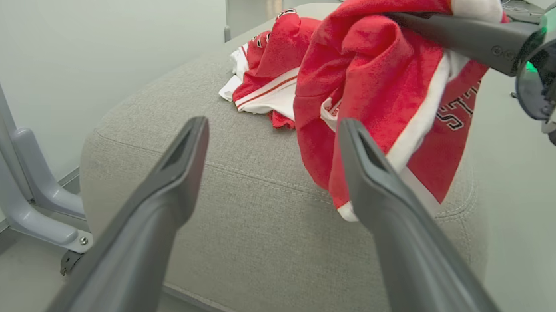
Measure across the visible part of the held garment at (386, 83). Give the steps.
Actual size ≈ 10.6 cm
Edges: (304, 55), (473, 113)
Size in the image = sqrt((473 - 304)^2 + (113 - 55)^2) = 179 px
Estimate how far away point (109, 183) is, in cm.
41.9
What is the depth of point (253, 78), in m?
0.42
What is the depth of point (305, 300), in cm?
35.2
